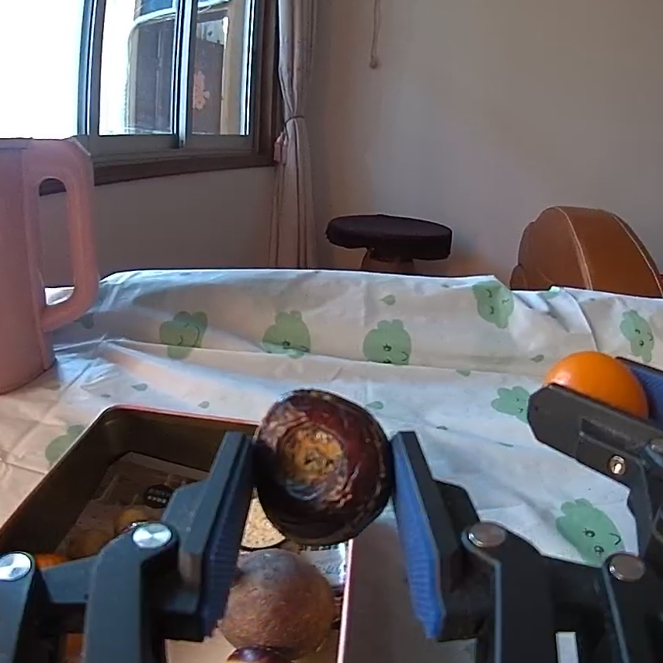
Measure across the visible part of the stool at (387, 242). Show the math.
Physical size ≈ 56.9 cm
Edges: (327, 237), (450, 249)
Size in the image = √((450 - 327)² + (249 - 237)²) = 124 px
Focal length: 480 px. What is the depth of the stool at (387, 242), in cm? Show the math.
Distance = focal length · physical size / size in the image = 480 · 56.9 / 124 = 220.3 cm
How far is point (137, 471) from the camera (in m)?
0.264
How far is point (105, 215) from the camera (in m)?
1.343
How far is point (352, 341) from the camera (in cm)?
43.4
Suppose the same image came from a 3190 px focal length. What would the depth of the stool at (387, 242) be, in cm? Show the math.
Distance = focal length · physical size / size in the image = 3190 · 56.9 / 124 = 1463.8 cm
